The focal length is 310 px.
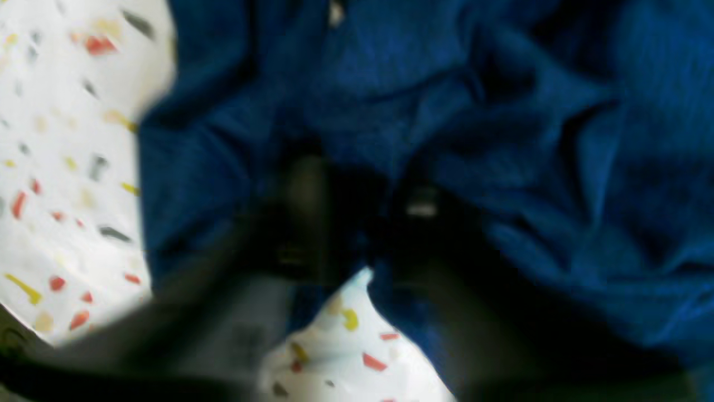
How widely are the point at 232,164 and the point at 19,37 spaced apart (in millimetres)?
120

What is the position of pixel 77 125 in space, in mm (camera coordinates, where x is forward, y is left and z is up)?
(140, 130, 35)

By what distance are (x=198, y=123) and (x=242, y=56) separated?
3.1 cm

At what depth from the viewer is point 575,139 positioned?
0.103 meters

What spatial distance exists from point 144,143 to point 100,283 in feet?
0.296

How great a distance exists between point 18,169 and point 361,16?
0.184m

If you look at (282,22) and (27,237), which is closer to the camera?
(282,22)

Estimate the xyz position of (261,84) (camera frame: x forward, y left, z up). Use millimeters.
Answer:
(114, 36, 44)

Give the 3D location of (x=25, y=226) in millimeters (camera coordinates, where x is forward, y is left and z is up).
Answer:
(158, 175, -13)

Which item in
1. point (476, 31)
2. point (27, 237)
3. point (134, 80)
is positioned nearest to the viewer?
point (476, 31)

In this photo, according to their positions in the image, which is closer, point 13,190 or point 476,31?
point 476,31

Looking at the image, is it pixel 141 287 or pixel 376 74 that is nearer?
pixel 376 74

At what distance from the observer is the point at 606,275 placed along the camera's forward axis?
11.3 cm

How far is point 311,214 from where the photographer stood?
0.287ft

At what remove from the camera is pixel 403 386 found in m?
0.154

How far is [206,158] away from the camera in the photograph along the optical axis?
11.9 centimetres

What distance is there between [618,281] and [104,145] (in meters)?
0.224

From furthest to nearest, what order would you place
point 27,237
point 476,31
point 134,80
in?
point 27,237, point 134,80, point 476,31

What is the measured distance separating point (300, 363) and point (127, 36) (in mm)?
170

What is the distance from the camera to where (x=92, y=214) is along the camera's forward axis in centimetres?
15.0

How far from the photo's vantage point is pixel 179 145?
120 millimetres

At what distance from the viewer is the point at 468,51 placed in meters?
0.101

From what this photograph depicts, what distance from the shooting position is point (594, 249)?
112mm
